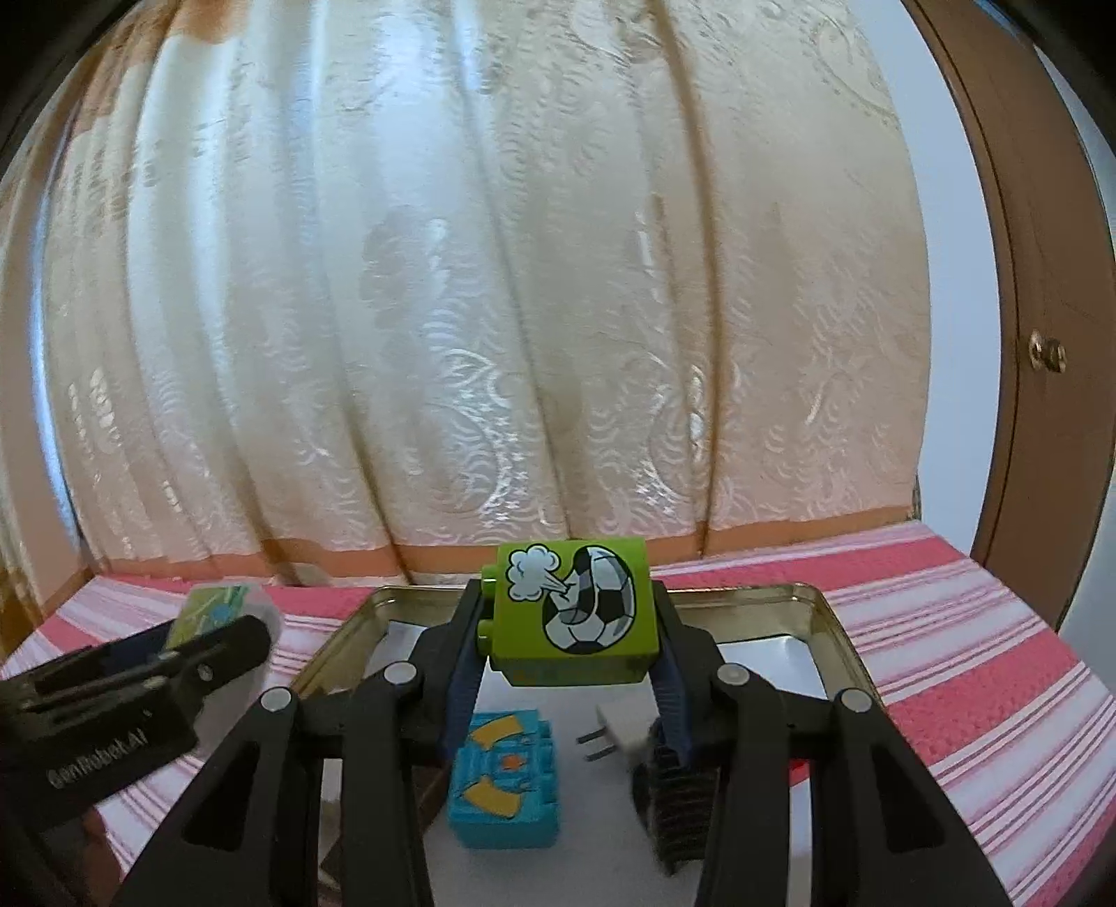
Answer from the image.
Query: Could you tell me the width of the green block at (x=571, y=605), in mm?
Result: 37
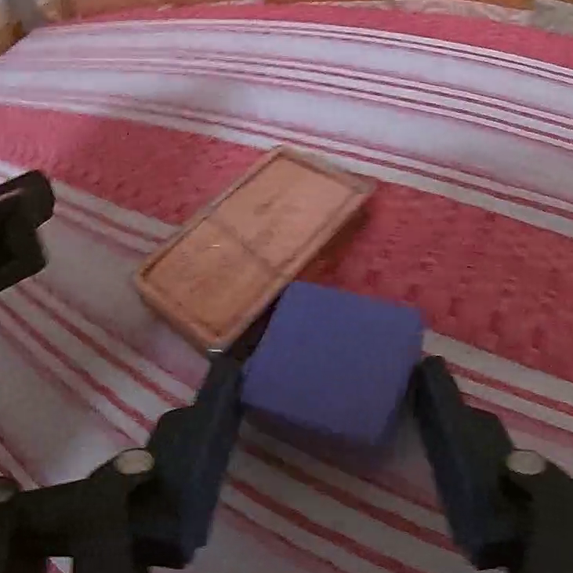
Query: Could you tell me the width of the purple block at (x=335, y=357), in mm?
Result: 37
